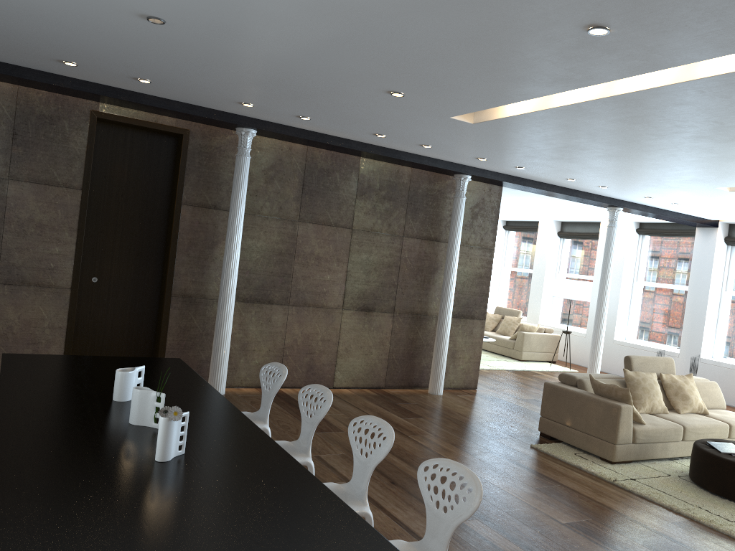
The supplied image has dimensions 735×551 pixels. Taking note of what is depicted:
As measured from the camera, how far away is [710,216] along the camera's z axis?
10183 mm

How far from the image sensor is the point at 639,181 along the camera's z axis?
7.73 metres

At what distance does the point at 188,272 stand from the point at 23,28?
303cm

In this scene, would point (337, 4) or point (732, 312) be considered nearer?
point (337, 4)

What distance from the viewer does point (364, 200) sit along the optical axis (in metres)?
7.93

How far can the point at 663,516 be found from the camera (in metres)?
4.83

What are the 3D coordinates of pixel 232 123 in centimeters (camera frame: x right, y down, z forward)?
(-140, -158, 664)

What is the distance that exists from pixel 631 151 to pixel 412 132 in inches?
84.0

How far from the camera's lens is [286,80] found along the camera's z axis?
5061 millimetres

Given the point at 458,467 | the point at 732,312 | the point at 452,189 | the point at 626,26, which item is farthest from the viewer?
the point at 732,312

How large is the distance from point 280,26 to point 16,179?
3.68 meters

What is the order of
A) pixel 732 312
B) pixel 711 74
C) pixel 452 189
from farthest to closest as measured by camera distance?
pixel 732 312 → pixel 452 189 → pixel 711 74

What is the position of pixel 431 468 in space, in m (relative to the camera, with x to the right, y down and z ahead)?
(0.28, 0.86, 2.84)

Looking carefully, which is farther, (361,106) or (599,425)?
(599,425)

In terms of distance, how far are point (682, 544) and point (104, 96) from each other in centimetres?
608

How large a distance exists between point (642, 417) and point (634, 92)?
365cm

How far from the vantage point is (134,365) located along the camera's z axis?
445cm

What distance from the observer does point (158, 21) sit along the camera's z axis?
13.1 feet

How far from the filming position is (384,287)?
8.18 metres

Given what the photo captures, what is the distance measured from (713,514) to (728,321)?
22.6ft

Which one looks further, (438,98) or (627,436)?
(627,436)

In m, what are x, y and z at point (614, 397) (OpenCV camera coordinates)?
(2.39, 1.18, 6.17)

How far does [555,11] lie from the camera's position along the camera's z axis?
314 cm
